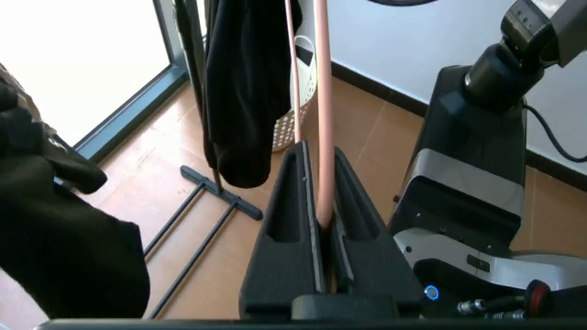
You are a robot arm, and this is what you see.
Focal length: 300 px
**the depth at point (567, 224)?**
1.32 meters

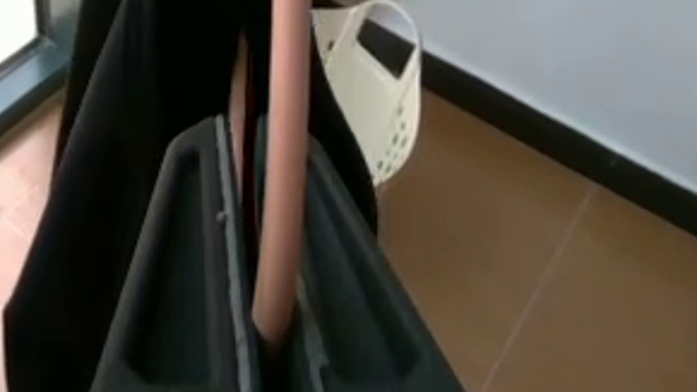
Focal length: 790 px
**the depth at point (662, 260)?**
1.57 meters

